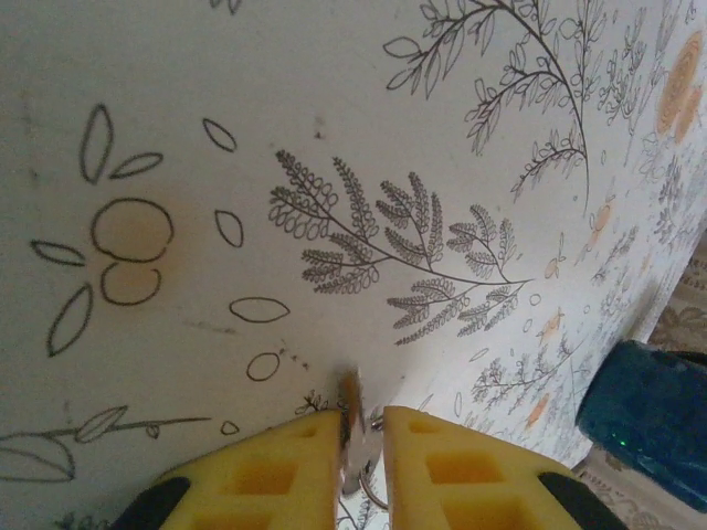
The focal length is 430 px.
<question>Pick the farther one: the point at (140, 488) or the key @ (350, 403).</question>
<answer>The key @ (350, 403).</answer>
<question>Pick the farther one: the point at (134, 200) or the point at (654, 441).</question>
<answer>The point at (654, 441).</answer>
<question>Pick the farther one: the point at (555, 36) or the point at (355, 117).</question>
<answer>The point at (555, 36).</answer>
